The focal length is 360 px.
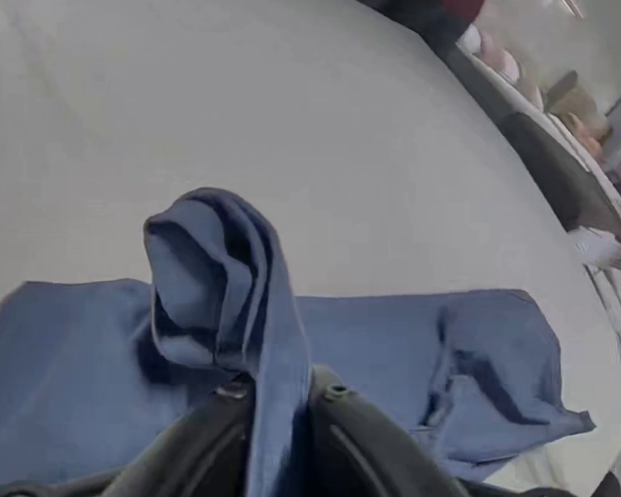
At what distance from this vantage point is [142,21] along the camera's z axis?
1.055 ft

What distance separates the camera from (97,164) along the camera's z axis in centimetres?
20.1

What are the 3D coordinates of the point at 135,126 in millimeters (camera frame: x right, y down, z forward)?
(-130, -90, 236)

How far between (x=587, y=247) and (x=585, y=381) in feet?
6.157

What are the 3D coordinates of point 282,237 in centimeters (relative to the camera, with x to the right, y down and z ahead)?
(-2.0, -0.8, 25.5)

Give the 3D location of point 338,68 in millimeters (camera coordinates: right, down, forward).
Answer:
(45, -275, 505)

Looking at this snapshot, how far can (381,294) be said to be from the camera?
27.5cm

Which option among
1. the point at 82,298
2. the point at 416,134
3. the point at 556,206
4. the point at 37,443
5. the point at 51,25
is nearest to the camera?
the point at 37,443

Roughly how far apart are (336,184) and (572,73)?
4.730 metres

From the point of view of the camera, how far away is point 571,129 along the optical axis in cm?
360.5

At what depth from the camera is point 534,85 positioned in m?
2.796

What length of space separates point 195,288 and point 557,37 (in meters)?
4.431

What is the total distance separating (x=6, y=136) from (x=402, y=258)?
0.328 meters

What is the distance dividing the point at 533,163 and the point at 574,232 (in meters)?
0.418

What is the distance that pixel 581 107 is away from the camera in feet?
11.746

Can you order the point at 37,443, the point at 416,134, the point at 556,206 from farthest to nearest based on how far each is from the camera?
the point at 556,206 → the point at 416,134 → the point at 37,443

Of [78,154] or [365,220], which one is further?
[365,220]

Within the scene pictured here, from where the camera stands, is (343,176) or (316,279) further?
(343,176)

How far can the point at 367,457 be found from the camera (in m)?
0.068

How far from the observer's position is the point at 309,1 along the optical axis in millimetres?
705

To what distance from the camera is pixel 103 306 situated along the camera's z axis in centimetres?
14.8

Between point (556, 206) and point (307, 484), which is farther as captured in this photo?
point (556, 206)

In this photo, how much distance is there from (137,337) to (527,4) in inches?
156.72
